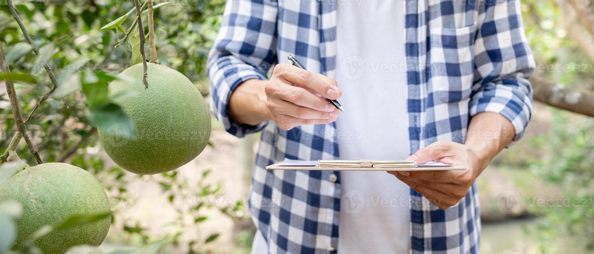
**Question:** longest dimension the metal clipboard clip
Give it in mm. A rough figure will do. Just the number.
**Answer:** 139

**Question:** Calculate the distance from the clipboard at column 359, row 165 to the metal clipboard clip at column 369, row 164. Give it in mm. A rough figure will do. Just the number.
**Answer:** 16

